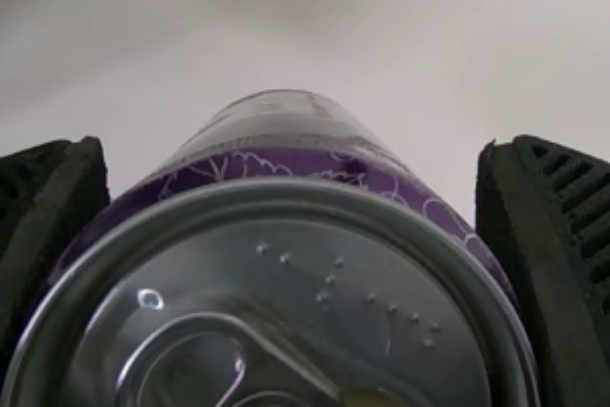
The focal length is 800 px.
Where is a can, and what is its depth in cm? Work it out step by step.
Pixel: (275, 393)
Endpoints: (19, 344), (527, 344)
Size in pixels = 527 − 19 = 508 px
True size ≈ 5.1 cm
Depth = focal length × true size / size in pixels = 800 × 5.1 / 508 = 8.0 cm
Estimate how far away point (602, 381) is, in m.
0.072
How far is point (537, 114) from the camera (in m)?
0.366
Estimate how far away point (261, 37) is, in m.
0.349
